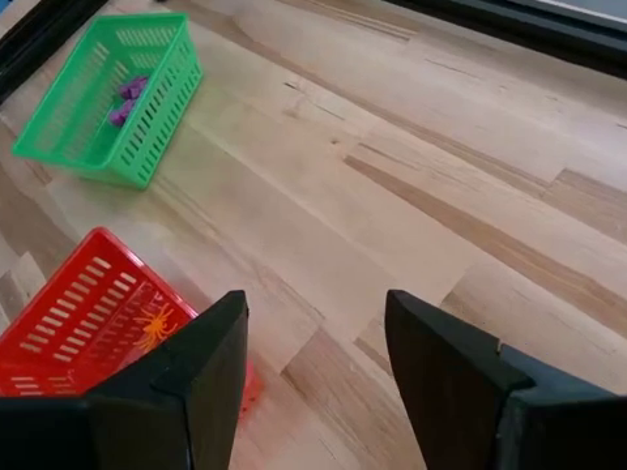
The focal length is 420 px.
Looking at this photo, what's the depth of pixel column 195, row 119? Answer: 14.3 in
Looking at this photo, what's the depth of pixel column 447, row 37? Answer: 12.8 in
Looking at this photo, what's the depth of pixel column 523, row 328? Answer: 9.1 in
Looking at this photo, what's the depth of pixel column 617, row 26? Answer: 10.8 in
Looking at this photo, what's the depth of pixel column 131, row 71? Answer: 15.5 in
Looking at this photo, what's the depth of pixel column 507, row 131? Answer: 11.0 in
